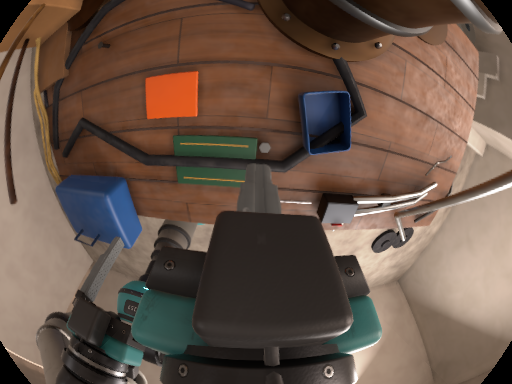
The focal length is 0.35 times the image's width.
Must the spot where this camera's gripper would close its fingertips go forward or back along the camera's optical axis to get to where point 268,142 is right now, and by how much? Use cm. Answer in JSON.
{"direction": "forward", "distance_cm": 22.4}

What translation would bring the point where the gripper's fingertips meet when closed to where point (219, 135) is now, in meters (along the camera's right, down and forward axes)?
(-0.084, -0.109, 0.215)

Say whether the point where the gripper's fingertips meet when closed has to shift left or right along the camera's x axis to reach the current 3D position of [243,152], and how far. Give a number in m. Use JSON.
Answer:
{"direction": "left", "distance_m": 0.030}

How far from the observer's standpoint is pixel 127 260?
77.99 inches

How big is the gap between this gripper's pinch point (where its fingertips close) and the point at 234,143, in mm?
240

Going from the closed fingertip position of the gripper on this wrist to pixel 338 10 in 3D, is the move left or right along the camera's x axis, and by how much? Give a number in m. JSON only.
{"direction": "right", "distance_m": 0.114}

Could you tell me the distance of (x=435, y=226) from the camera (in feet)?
5.50

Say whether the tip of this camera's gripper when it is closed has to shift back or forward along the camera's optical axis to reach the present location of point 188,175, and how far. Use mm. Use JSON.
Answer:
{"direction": "forward", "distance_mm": 259}

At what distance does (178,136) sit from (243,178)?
18.7 centimetres

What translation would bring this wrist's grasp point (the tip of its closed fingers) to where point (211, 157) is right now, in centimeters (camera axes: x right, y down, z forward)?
(-10.5, -6.1, 23.3)

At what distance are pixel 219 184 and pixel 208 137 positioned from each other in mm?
122

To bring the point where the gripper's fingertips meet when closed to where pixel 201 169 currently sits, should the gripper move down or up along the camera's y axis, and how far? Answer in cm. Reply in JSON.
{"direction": "up", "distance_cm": 3.6}

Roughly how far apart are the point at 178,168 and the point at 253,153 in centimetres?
19.2

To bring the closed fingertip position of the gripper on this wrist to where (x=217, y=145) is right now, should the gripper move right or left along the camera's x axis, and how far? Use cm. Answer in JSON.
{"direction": "left", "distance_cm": 8.9}

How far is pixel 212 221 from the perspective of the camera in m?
0.52

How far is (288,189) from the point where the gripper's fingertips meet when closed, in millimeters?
297

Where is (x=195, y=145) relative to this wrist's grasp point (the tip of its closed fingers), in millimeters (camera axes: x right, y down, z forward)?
(-141, -89, 218)

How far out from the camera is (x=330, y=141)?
0.37 metres

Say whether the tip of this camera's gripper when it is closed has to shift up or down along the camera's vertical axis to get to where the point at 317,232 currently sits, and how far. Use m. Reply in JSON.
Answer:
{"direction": "down", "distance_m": 0.030}

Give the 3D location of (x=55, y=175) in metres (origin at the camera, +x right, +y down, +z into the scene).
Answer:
(-0.845, -0.070, 0.401)
